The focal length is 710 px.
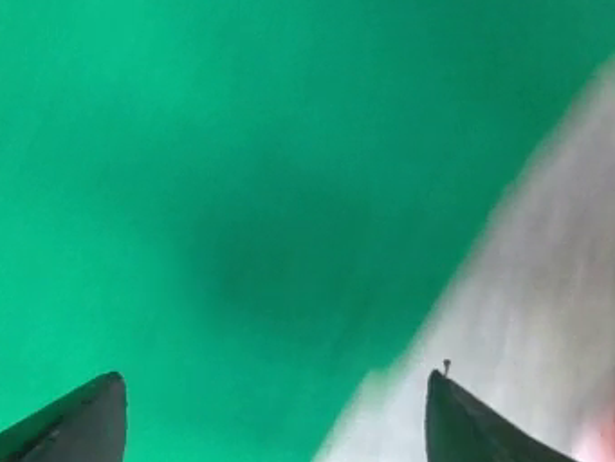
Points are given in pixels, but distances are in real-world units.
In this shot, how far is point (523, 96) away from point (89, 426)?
0.408ft

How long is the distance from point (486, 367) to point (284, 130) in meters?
0.103

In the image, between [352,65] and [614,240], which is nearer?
[352,65]

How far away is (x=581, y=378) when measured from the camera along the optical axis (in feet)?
0.753

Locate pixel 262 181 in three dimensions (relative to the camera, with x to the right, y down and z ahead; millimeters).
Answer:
(-11, -12, 175)

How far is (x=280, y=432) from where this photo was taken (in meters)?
0.220

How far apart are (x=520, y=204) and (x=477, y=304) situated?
0.033 m

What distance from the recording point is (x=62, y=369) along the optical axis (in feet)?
0.635

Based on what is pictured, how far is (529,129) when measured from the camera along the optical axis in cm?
18.0

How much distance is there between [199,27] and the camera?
155mm

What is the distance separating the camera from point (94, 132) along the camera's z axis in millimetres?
162

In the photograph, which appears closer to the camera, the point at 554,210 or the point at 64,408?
the point at 64,408

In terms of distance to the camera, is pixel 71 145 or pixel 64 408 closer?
pixel 64 408

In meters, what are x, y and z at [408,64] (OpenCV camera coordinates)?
(0.023, -0.038, 0.166)

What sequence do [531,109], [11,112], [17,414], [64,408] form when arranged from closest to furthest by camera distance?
[64,408] < [11,112] < [531,109] < [17,414]

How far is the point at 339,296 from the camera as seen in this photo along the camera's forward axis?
7.73 inches

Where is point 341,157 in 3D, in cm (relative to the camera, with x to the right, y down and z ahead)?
(0.8, -1.7, 17.6)

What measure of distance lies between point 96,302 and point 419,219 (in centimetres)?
8.7

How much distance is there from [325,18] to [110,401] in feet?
0.302

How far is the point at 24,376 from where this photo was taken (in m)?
0.193

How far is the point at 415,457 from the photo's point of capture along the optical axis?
0.237 metres

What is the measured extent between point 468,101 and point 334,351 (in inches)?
3.13

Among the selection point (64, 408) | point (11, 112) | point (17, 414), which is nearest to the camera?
point (64, 408)
